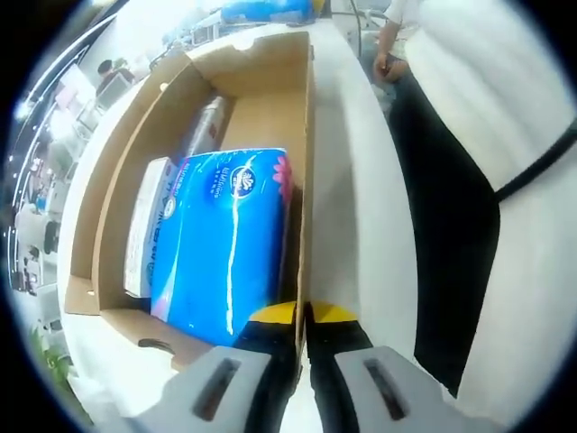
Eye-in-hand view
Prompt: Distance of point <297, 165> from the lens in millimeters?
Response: about 178 mm

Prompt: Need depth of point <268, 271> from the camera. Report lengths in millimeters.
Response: about 105 mm

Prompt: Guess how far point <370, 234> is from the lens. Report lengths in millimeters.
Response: about 156 mm

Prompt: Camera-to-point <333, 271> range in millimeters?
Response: about 152 mm

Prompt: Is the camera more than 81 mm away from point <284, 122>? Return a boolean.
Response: true

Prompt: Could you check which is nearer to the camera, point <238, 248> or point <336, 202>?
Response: point <238, 248>

